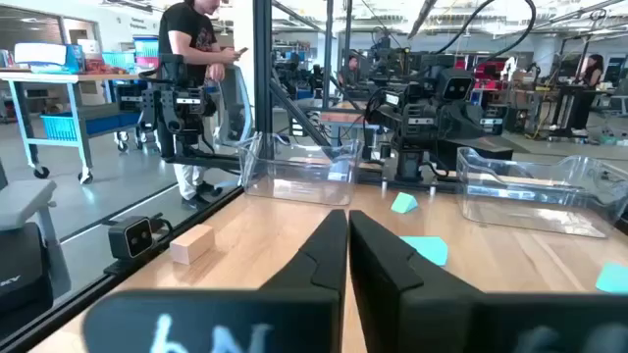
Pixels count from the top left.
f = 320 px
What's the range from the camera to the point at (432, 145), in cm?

Somewhere near 72.3 centimeters.

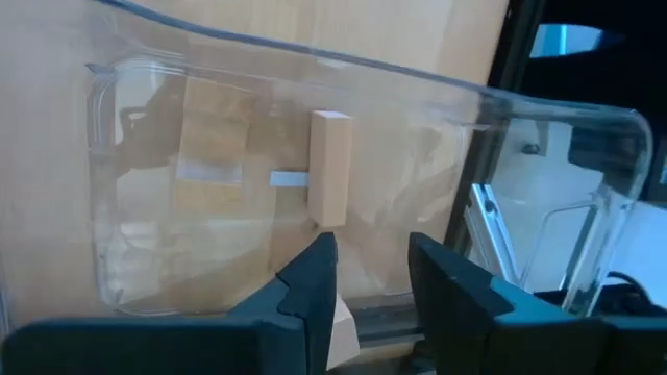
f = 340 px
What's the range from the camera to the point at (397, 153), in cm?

Somewhere near 23.4 centimeters.

